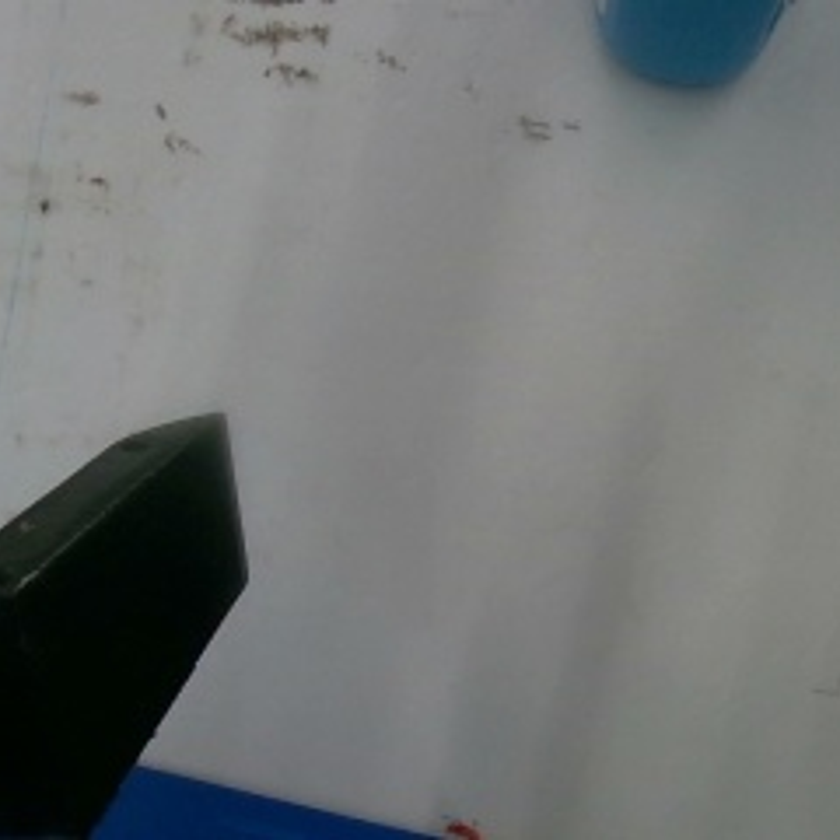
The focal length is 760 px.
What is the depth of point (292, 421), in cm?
20.4
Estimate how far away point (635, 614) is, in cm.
19.8
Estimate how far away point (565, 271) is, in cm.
20.1
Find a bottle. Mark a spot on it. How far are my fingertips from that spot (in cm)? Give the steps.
Where the fingertips would meet: pixel (576, 470), depth: about 11.4 cm
Bottle: pixel (687, 43), depth: about 17.7 cm
Ahead = object depth - fingertip depth = 17.7 - 11.4 = 6.3 cm
Right of the fingertips: about 3.2 cm
Down from the fingertips: about -9.6 cm
Straight-line distance = sqrt(ahead^2 + right^2 + down^2) = sqrt(6.3^2 + 3.2^2 + (-9.6)^2) = 11.9 cm
